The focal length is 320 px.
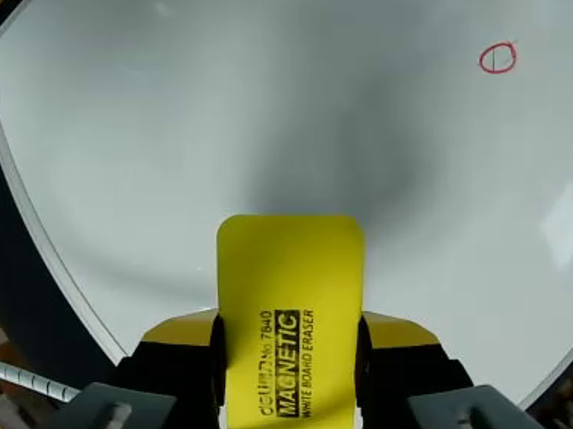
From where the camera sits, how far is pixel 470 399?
2.13 inches

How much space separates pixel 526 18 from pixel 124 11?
0.313 m

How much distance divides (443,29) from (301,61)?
0.102m

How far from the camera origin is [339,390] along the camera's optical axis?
0.323 ft

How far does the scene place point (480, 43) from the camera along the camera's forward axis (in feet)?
0.550

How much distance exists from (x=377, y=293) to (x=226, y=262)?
115 millimetres

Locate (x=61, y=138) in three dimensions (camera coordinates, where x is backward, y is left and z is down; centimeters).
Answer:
(-18.3, 16.3, -5.0)

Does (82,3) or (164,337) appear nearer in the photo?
(164,337)

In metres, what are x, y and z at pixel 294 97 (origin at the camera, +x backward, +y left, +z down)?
(-0.176, -0.004, -0.068)

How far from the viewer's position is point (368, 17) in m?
0.170

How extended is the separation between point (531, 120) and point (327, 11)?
16.3 cm

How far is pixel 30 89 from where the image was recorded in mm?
181

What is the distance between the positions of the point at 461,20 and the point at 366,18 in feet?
0.238

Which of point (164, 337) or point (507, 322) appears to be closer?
point (164, 337)

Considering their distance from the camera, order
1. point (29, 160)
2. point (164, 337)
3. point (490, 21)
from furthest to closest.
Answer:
point (29, 160) > point (490, 21) > point (164, 337)

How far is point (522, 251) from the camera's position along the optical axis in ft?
0.585

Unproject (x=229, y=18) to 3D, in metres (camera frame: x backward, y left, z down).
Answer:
(-0.173, 0.037, -0.123)

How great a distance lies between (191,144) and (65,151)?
100 mm

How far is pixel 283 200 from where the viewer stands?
0.595 feet

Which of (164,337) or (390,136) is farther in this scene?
(390,136)

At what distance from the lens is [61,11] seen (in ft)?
0.573

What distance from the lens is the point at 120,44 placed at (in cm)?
17.6

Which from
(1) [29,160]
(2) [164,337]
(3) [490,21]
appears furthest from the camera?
(1) [29,160]
